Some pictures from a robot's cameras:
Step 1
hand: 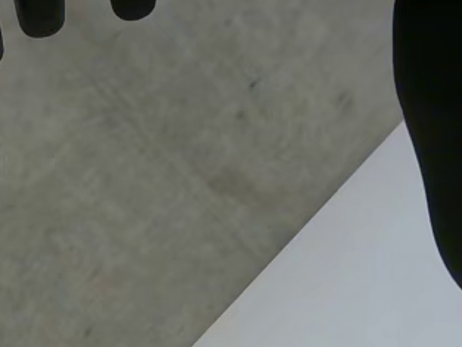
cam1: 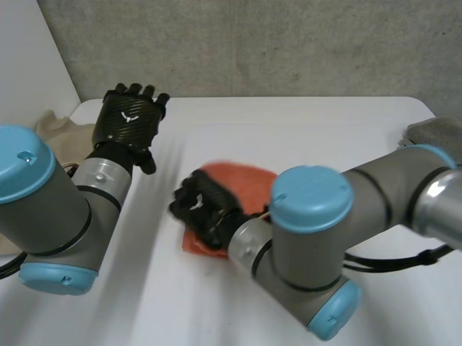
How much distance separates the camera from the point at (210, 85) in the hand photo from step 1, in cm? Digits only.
70.3

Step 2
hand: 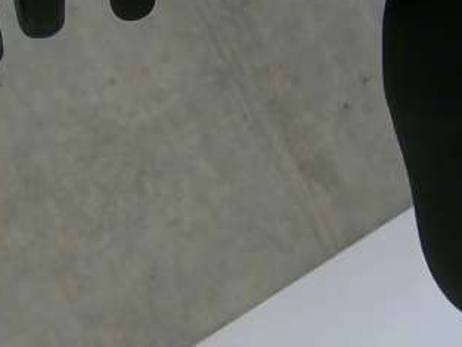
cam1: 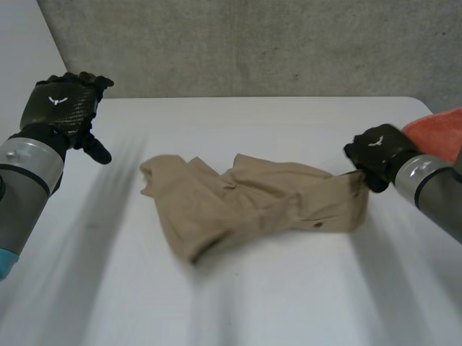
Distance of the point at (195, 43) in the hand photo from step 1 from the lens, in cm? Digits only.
70.0

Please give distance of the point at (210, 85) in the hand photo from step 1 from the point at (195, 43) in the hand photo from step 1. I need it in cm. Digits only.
5.1

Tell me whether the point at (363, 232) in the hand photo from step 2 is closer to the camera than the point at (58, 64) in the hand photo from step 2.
No

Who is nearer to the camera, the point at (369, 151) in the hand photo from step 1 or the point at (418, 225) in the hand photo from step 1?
point at (418, 225) in the hand photo from step 1

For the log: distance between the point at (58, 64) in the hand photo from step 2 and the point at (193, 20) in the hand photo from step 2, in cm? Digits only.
16.3

